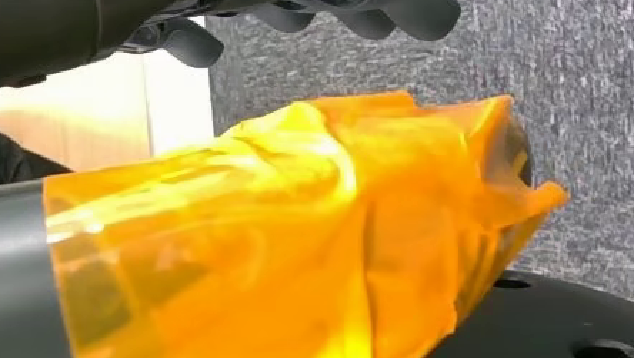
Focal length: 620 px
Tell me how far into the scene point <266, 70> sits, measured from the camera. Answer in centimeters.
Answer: 90.4 cm
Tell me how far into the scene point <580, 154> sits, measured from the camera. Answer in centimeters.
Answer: 57.5 cm
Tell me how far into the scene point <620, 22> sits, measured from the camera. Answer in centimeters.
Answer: 53.3 cm
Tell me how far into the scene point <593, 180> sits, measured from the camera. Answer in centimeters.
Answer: 56.9 cm
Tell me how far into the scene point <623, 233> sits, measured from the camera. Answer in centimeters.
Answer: 55.6 cm
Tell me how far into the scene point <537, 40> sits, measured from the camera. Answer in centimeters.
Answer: 59.0 cm
